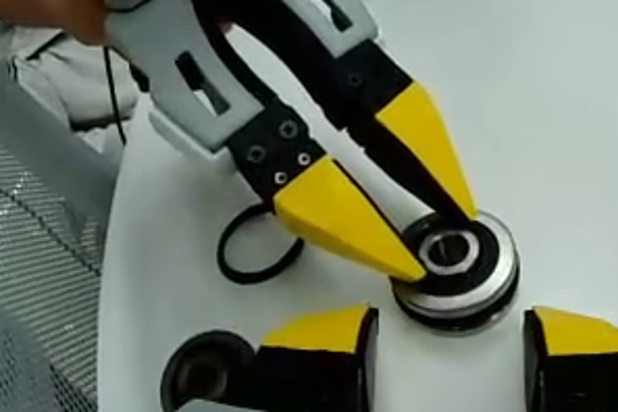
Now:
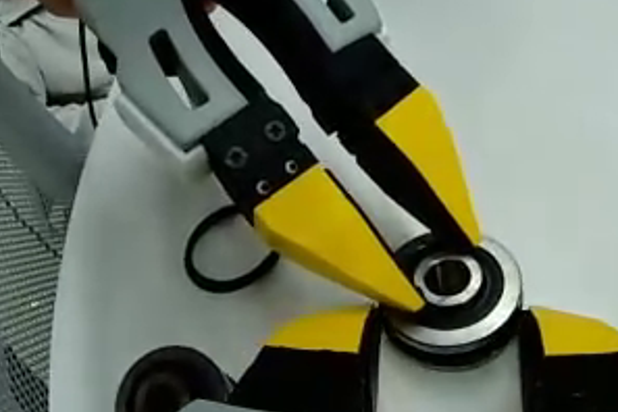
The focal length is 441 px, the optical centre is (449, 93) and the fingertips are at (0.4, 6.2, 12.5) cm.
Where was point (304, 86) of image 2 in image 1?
[314, 89]
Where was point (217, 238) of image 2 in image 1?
[247, 233]
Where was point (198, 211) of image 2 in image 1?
[229, 209]
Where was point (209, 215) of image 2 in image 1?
[240, 213]
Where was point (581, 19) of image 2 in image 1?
[577, 4]
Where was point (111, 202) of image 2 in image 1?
[146, 206]
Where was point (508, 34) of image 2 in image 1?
[507, 24]
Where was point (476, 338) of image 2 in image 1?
[476, 301]
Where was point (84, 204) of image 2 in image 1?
[120, 212]
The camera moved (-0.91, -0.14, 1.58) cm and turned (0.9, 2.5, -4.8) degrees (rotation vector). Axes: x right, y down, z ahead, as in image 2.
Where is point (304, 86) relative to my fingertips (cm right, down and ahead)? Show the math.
Match in image 1: (314, 89)
Lens distortion: small
Corrected for the turn = (314, 89) rotated by (-0.9, -2.5, 4.8) degrees = (293, 84)
Parallax in x = 293 - 304 = -11 px
Pixels from centre = 293 - 449 = -156 px
Depth = (focal length * move right - pixels from centre * move ahead) / parallax = (441 * (-0.91) - (-156) * 1.58) / (-11) = (-401.31 - (-246.48)) / (-11) = -154.83 / (-11) = 14.1 cm
Right of the camera ~ -4.8 cm
Down from the camera ~ -0.2 cm
From the fingertips = (right, down, depth) - fingertips = (-4.8, -0.2, 14.1) - (0.4, 6.2, 12.5) = (-5.2, -6.4, 1.6) cm
Between the fingers? no
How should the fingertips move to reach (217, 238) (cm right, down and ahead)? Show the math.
Match in image 1: (247, 233)
Lens distortion: too large to triangulate
Depth by eye ~ 15.6 cm
Right of the camera ~ -9.5 cm
Down from the camera ~ 5.9 cm
From the fingertips = (right, down, depth) - fingertips = (-9.5, 5.9, 15.6) - (0.4, 6.2, 12.5) = (-9.9, -0.3, 3.1) cm
Between the fingers? no
